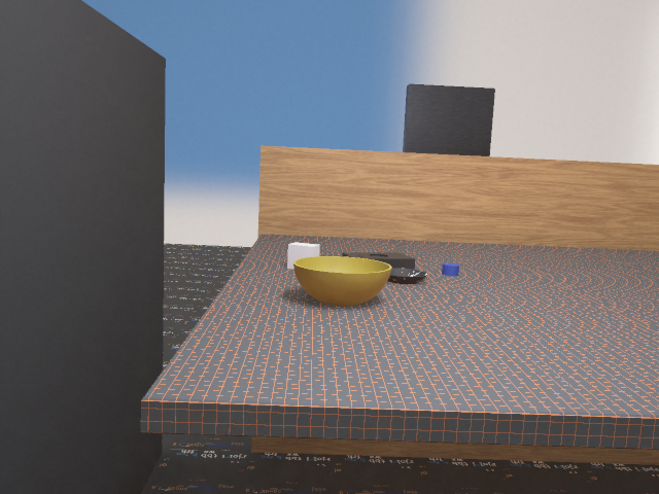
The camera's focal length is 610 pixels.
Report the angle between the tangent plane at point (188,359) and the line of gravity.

about 90 degrees

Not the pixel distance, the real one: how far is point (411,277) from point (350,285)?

about 22 cm

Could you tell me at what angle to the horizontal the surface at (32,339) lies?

about 90 degrees

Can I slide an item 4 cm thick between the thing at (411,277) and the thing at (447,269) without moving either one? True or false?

true

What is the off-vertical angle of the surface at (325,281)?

about 18 degrees

